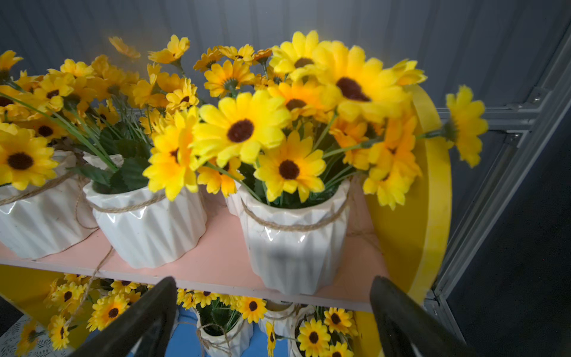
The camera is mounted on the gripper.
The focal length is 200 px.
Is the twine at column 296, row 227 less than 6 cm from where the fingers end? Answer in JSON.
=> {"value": true}
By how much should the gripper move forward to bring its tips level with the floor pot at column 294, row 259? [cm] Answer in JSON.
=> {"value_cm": 4.1}
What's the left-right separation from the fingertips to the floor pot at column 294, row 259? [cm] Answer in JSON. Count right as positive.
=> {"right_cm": 1.1}
